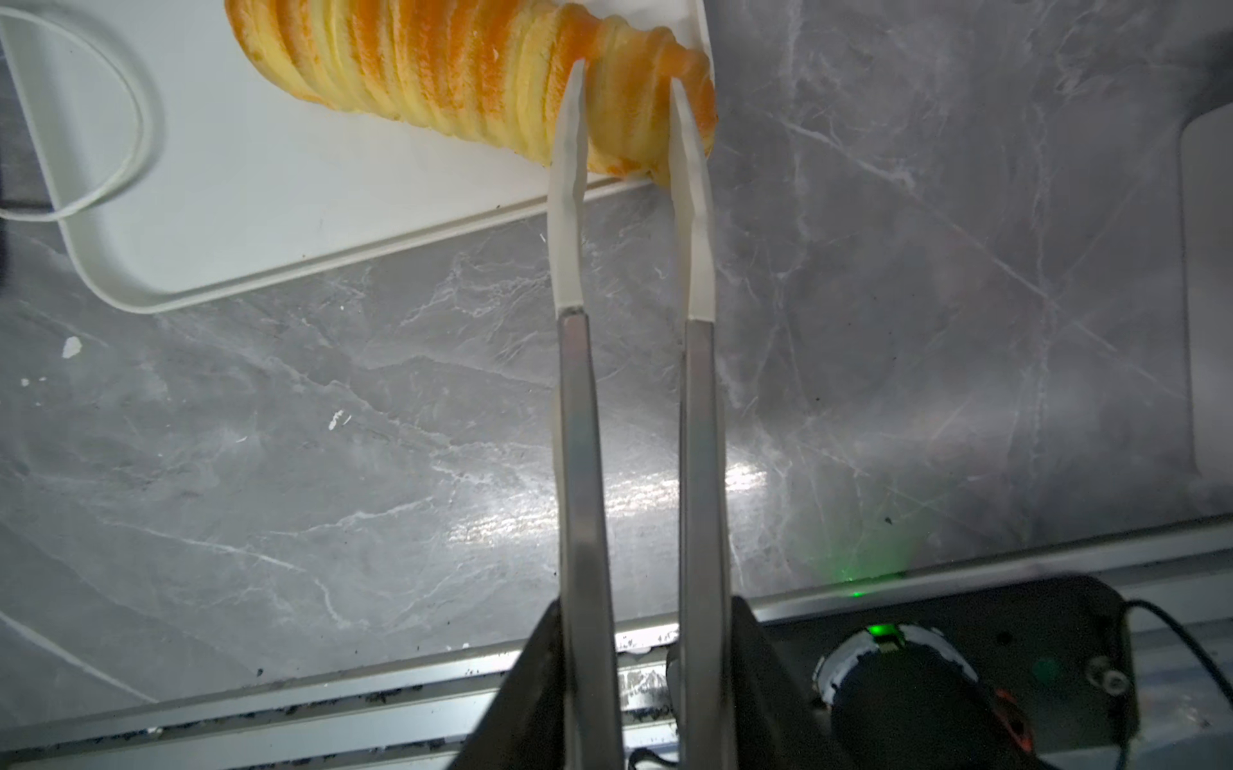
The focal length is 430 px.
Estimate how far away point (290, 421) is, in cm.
21.9
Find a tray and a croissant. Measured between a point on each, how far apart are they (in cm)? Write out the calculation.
Tray: pixel (280, 188), depth ≈ 20.3 cm
Croissant: pixel (460, 68), depth ≈ 15.6 cm
Difference across the image ≈ 10.7 cm
Depth difference = 20.3 - 15.6 = 4.7 cm
Distance = √(difference across the image² + depth difference²) = √(10.7² + 4.7²) = 11.7 cm
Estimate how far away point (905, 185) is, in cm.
18.2
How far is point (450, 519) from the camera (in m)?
0.22
